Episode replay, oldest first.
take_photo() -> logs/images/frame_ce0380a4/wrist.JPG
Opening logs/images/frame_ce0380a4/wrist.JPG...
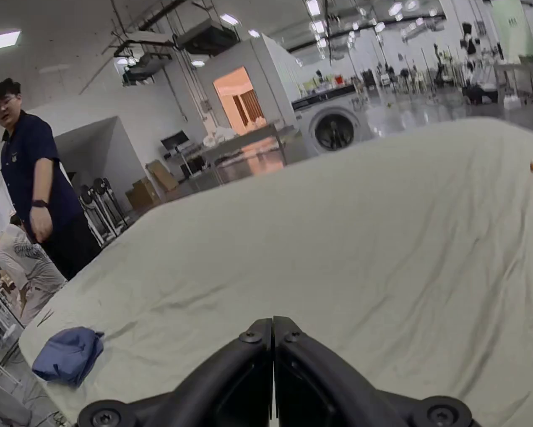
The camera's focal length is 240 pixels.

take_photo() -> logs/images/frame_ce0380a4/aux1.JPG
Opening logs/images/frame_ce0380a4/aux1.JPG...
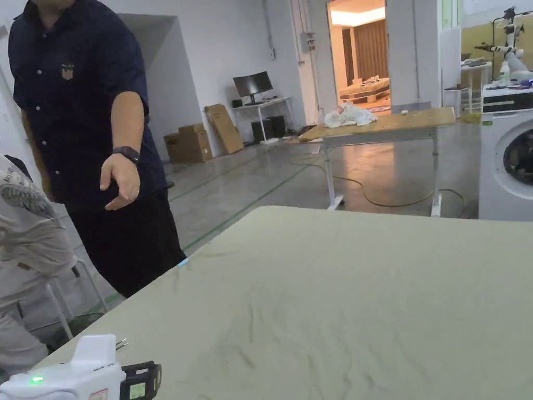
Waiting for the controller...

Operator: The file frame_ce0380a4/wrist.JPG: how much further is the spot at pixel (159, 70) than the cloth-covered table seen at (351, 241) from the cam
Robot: about 548.6 centimetres
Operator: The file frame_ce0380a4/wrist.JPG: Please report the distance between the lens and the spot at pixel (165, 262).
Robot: about 67.8 centimetres
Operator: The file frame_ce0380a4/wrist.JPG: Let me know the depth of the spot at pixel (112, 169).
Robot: about 569.3 centimetres
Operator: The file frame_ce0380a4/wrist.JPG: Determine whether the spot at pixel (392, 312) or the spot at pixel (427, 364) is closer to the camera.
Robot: the spot at pixel (427, 364)
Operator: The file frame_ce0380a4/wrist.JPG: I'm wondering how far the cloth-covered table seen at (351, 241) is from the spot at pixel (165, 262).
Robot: about 53.9 centimetres
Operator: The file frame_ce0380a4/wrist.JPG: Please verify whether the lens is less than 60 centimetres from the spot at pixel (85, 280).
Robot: no
